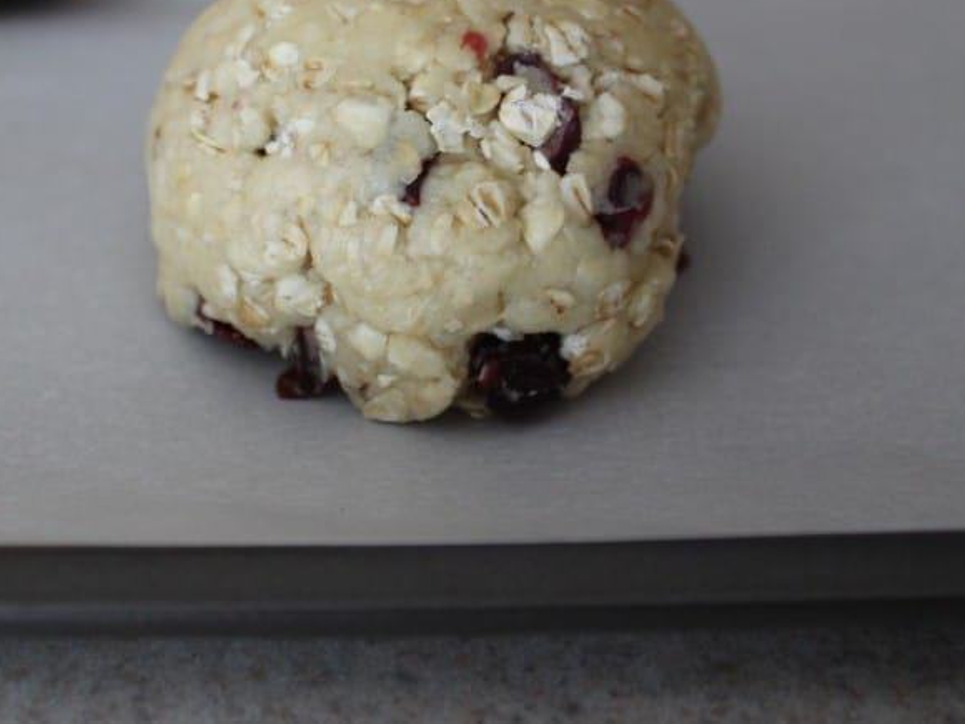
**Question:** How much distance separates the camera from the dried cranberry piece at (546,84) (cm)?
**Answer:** It's roughly 24.7 cm from the lens.

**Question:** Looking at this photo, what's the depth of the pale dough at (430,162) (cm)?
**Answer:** Roughly 24.3 cm.

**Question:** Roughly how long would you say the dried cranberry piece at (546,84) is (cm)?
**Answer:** around 1.2 cm

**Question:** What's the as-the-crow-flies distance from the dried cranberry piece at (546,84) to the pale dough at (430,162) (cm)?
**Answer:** Roughly 1.4 cm in a straight line.

